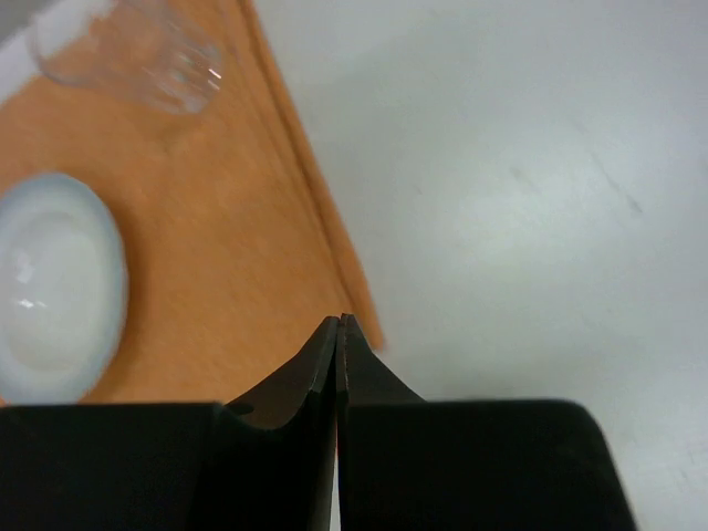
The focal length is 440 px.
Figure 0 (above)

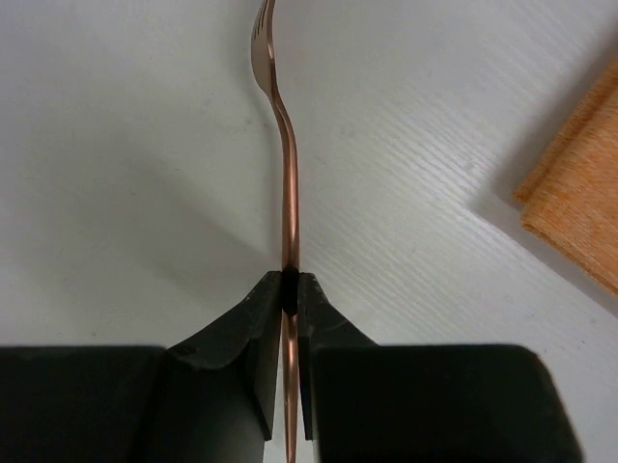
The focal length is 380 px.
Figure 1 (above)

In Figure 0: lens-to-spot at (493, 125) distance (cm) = 26.1
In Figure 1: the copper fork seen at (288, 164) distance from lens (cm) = 14.9
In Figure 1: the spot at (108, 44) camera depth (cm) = 14.0
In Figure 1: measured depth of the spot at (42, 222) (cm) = 15.4
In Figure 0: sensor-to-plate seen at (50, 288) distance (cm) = 35.6
